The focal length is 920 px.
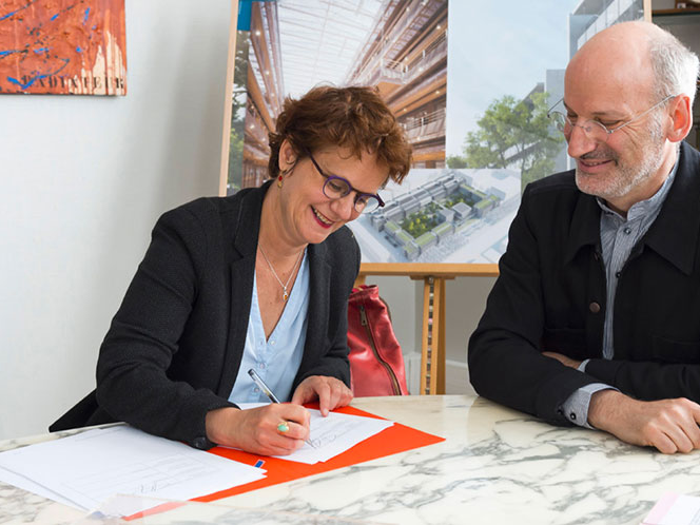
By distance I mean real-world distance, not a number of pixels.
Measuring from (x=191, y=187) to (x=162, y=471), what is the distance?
2271 millimetres

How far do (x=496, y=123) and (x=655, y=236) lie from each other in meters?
1.32

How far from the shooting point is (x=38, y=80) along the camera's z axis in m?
2.89

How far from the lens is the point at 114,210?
3172 mm

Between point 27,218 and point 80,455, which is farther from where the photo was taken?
point 27,218

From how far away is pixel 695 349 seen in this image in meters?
1.65

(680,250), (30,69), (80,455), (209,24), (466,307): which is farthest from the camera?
(466,307)

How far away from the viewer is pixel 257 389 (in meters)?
1.79

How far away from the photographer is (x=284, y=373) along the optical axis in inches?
71.8

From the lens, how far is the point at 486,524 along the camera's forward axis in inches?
43.5

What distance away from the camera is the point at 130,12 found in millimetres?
3130

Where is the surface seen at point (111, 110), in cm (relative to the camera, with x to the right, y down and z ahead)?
(-79, -51, 311)

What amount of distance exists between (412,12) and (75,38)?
3.54 feet

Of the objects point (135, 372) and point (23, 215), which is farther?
point (23, 215)

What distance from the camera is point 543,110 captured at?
9.56 feet

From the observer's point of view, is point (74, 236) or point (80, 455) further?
point (74, 236)

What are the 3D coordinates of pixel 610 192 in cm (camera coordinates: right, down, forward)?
(48, -13, 168)

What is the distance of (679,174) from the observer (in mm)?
1721

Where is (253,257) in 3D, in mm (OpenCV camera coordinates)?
(-179, -9, 1722)

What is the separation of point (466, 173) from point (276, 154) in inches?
46.4

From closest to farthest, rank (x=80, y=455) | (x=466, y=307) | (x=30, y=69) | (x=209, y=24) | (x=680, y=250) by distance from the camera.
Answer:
(x=80, y=455) < (x=680, y=250) < (x=30, y=69) < (x=209, y=24) < (x=466, y=307)

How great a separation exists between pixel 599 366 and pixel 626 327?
0.13 meters

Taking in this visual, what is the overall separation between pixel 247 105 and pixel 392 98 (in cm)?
49
